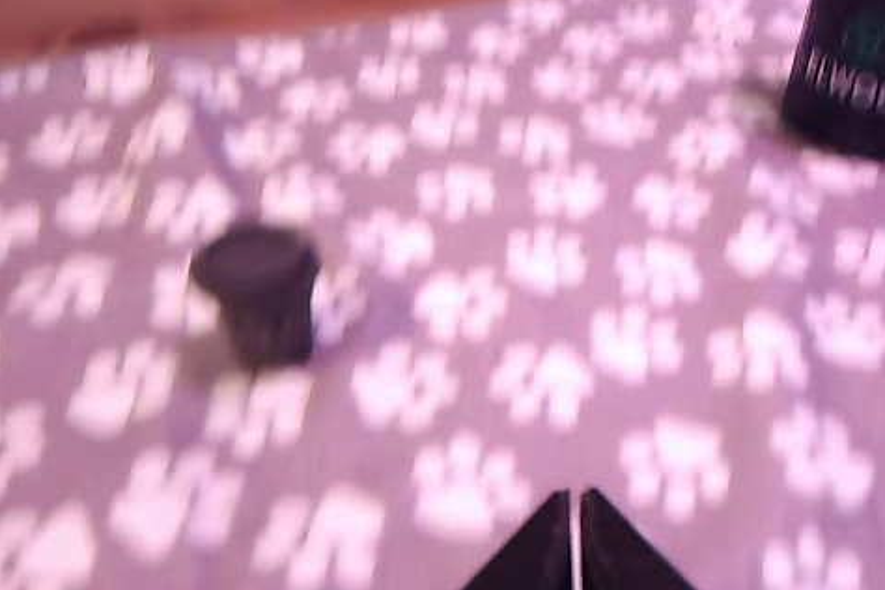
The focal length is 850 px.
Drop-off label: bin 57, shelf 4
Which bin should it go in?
Bin 57
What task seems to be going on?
Possibly picking up a small item
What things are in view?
A small dark cup-shaped object, part of a dark container with lettering, dark gripper tips, and a cloth with pale paw prints.
How far is the capsule at (262, 292) from me, looking through this camera? Tell me briefly.
23.2 centimetres, roughly.
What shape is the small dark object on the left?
A tapered cup with a rim
